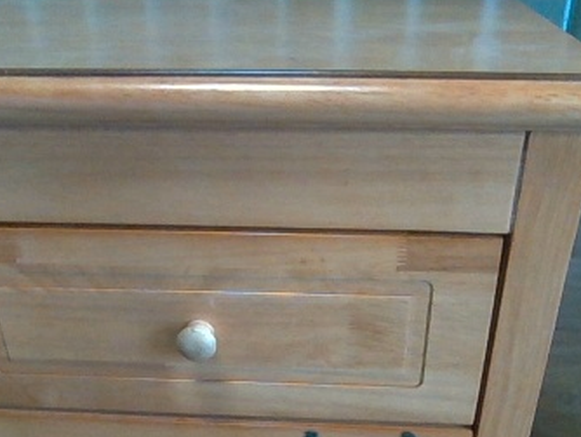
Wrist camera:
Query: Where in the image can you see the round pale knob?
Result: (197, 340)
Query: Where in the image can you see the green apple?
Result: no green apple in this image
Query: what is distance of the surface at (520, 94) to the camera
Answer in millimetres. Number only.
Result: 357
